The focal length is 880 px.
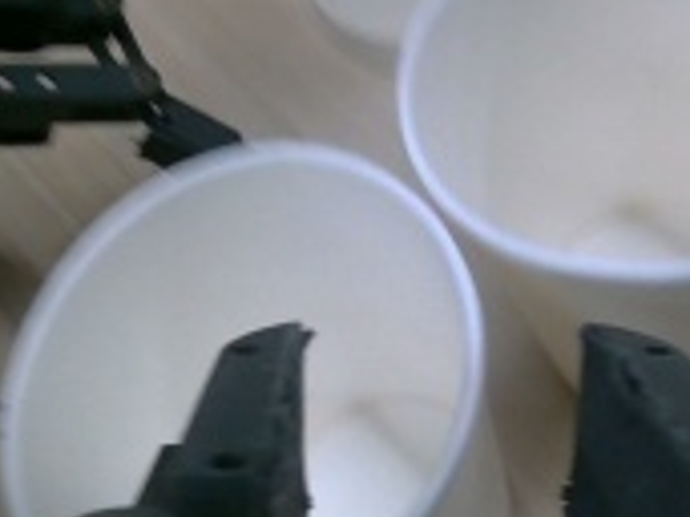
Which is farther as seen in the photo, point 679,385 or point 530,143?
point 530,143

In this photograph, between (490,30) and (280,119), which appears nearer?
(490,30)

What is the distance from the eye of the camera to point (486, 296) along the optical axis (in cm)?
22.8

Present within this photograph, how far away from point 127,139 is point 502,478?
176mm

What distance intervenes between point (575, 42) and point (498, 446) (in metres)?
0.092

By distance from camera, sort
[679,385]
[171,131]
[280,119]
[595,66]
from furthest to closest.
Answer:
[280,119]
[171,131]
[595,66]
[679,385]

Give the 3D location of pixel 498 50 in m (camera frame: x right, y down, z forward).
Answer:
(0.029, -0.038, 0.166)

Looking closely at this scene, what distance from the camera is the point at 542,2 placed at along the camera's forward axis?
0.540 ft

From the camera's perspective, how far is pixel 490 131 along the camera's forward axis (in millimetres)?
173

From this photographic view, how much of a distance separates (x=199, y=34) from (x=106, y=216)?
74mm

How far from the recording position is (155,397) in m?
0.177

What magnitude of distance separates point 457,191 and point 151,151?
11.7 centimetres

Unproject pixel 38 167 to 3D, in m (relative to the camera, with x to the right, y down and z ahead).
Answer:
(-0.104, -0.030, 0.304)

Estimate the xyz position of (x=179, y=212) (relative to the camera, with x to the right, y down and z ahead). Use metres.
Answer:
(-0.031, -0.009, 0.170)

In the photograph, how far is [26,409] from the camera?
0.517ft

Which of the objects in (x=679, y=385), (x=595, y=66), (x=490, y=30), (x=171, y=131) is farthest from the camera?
(x=171, y=131)

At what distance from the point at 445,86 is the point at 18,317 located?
0.172 m

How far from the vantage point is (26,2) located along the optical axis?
223 millimetres

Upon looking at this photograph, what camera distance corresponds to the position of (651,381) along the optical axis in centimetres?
8.5

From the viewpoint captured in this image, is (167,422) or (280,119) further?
(280,119)

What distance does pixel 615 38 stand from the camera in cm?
17.6

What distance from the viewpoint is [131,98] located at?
0.762ft

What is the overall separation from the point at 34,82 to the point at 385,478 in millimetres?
130
